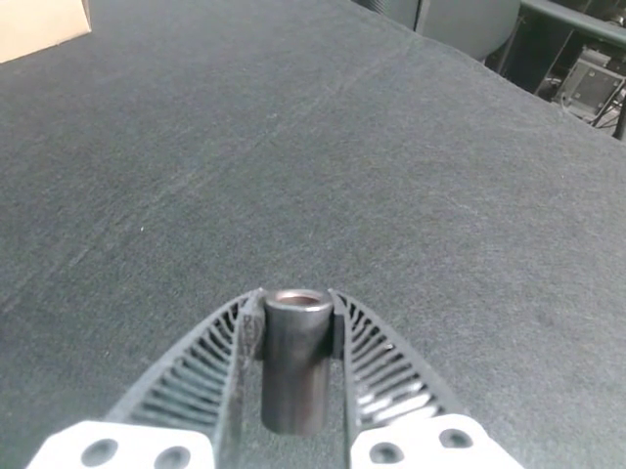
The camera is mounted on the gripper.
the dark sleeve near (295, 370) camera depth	12 cm
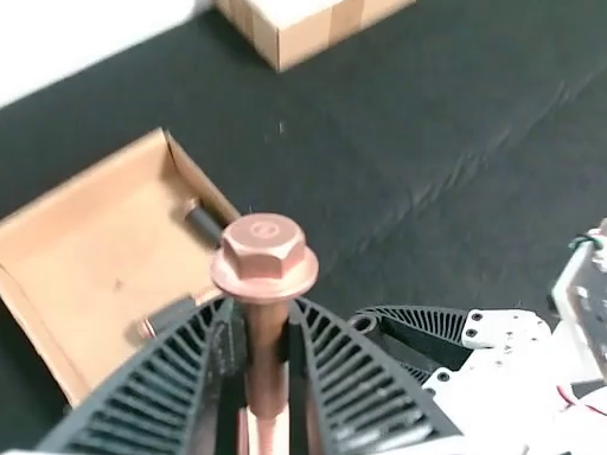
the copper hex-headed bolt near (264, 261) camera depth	10 cm
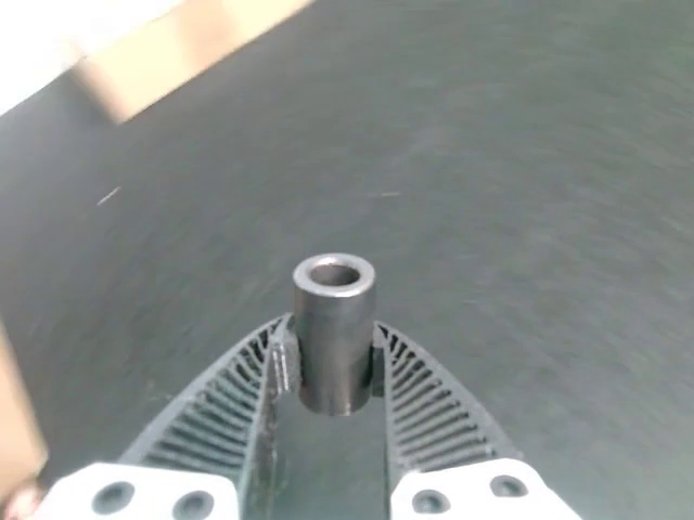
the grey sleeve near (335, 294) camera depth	11 cm
